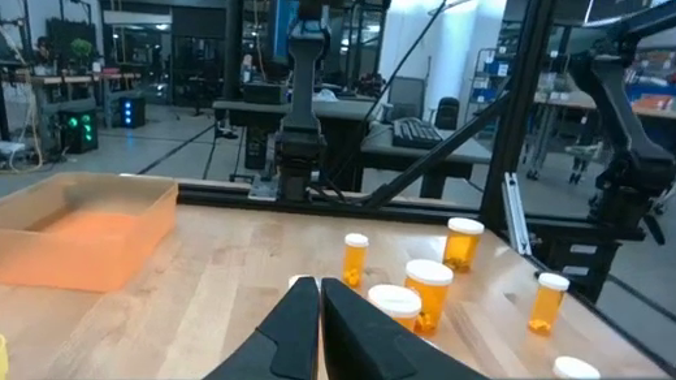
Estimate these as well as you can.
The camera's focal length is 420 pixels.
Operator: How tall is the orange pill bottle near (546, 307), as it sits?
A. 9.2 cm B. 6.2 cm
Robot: B. 6.2 cm
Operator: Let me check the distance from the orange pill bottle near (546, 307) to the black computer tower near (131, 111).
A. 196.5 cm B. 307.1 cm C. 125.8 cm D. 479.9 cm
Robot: D. 479.9 cm
